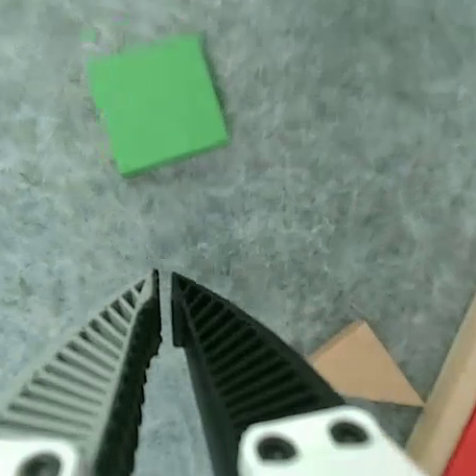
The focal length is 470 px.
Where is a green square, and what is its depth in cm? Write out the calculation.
Pixel: (156, 102)
Edges: (102, 119), (214, 86)
Size in the image = √((214 - 102)² + (119 - 86)²) = 117 px
Physical size ≈ 3.7 cm
Distance from the camera = focal length · physical size / size in the image = 470 · 3.7 / 117 = 14.9 cm
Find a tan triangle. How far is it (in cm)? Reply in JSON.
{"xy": [364, 367], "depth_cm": 15.2}
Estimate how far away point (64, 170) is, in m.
0.153
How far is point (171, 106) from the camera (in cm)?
14.8
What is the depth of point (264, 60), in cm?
15.5
